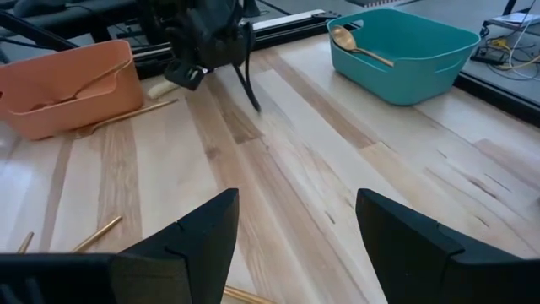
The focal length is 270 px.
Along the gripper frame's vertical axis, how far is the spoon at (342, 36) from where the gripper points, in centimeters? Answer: up by 7.7
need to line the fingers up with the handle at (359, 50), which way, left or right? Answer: right
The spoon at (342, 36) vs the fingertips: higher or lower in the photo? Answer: higher
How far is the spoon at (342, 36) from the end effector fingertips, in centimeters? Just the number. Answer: 43.5
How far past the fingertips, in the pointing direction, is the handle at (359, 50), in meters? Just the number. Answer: 0.411
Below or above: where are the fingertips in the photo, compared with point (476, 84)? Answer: below
